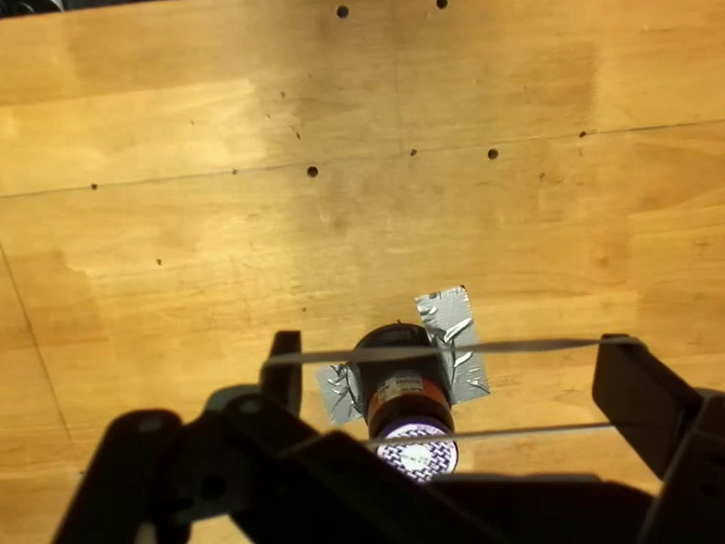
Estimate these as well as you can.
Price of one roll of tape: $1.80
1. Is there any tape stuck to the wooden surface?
Yes, there is silver tape on the wood.
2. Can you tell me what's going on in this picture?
A black gripper with stretched bands between its fingers is above a wooden surface, where a dark container with a patterned lid sits by strips of silver tape.
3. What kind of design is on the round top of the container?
A purple and white woven-looking pattern
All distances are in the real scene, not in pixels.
4. How far are point (x=306, y=309) and point (x=406, y=147) from each other?
18.0cm
5. Point (x=629, y=377) and the point at (x=408, y=405): distance?
30.3cm
6. What's nearer the camera in this picture, point (x=629, y=377) or point (x=13, y=307)?
point (x=629, y=377)
7. Depth of the point at (x=408, y=405) from the viewer?
43.5cm
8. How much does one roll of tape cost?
$1.80
